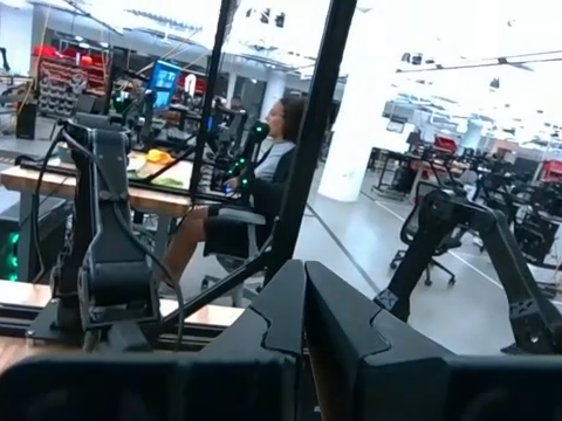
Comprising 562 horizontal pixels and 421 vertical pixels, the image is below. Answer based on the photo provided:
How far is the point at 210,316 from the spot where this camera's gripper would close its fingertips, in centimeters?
79.6

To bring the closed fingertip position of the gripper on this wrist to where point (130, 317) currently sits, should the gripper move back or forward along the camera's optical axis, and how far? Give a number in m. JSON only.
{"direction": "forward", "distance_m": 0.310}

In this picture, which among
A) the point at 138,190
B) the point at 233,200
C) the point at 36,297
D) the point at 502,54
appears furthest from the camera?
the point at 502,54

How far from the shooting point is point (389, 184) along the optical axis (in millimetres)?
5825

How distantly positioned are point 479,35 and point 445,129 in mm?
1216

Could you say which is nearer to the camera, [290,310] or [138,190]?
[290,310]

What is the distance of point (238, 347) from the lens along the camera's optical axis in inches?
2.32

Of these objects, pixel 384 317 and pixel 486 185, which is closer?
pixel 384 317

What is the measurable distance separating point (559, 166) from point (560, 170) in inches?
1.87

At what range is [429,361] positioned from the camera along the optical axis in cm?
4.2

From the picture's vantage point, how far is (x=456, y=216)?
0.71m

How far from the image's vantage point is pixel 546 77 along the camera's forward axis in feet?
15.52

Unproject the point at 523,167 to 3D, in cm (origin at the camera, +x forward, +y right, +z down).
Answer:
(501.0, 319.8, -56.3)

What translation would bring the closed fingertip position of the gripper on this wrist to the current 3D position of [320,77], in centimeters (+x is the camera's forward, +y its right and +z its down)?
(51.5, 5.6, -23.8)

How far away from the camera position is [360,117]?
519.9 cm

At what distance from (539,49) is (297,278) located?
17.445 feet

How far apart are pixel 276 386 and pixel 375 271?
391.9 centimetres

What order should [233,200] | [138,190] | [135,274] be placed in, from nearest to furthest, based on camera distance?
1. [135,274]
2. [138,190]
3. [233,200]

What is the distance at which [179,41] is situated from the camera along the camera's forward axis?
4.74 meters

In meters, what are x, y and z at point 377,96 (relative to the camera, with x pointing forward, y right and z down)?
(5.136, 1.299, -1.539)

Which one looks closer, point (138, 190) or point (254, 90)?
point (138, 190)

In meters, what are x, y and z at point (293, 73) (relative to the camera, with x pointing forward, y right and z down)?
(4.993, 0.158, -1.807)

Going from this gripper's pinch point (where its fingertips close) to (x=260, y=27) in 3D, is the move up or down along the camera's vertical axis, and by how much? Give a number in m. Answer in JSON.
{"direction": "up", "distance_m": 2.348}

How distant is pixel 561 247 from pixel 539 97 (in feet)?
6.22

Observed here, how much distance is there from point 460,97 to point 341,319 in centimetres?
579.2

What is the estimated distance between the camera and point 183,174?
6.595 feet

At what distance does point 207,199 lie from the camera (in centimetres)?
201.3
